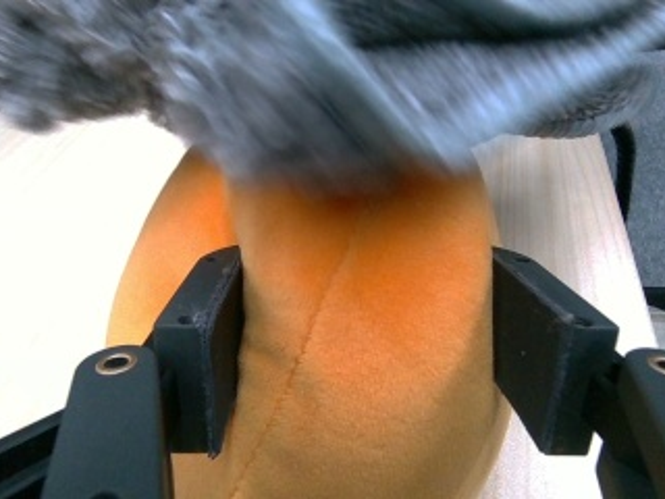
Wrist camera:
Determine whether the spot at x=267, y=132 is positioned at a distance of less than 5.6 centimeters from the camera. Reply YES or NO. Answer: NO
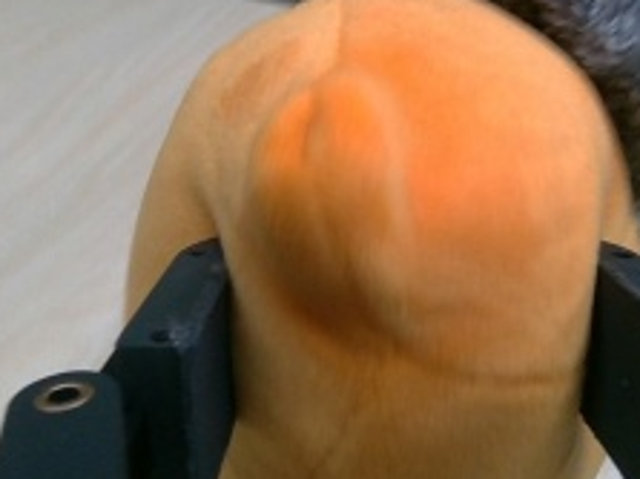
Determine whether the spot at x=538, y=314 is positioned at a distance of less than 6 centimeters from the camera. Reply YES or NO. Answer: NO
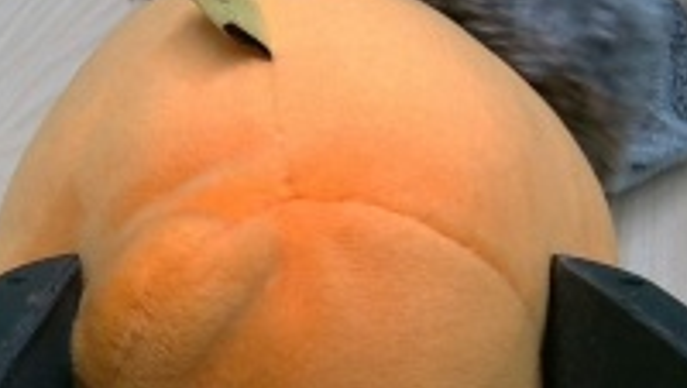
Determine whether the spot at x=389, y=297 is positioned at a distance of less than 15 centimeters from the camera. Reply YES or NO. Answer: YES
